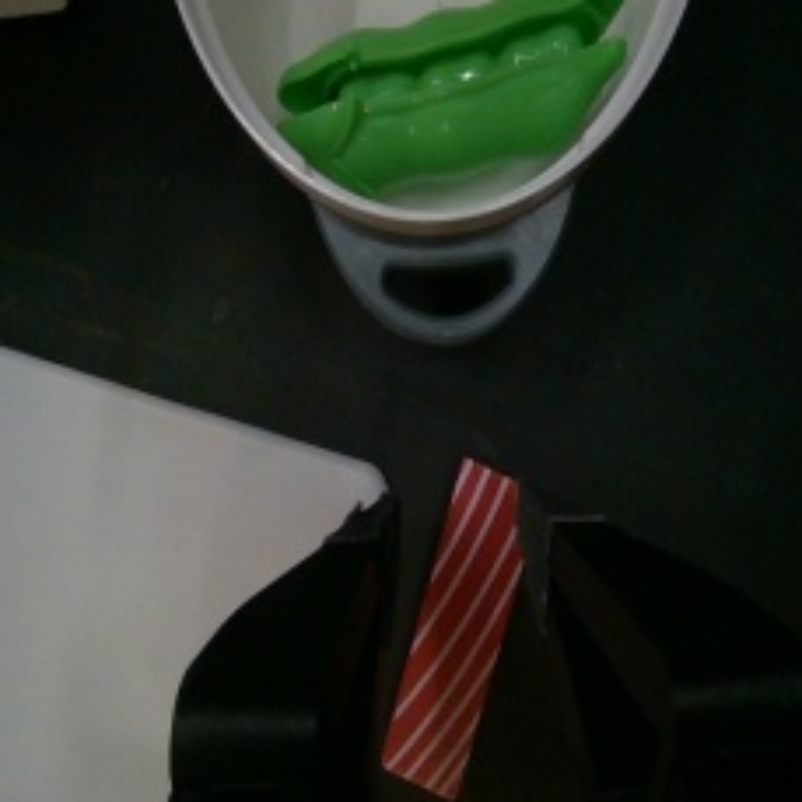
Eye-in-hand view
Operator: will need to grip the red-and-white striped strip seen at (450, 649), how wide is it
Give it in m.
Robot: 0.025 m
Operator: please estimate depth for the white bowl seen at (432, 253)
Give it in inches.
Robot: 4.8 in
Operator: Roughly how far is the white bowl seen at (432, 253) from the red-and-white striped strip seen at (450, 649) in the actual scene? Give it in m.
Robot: 0.088 m
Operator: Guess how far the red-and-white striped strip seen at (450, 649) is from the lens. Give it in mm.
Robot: 163 mm
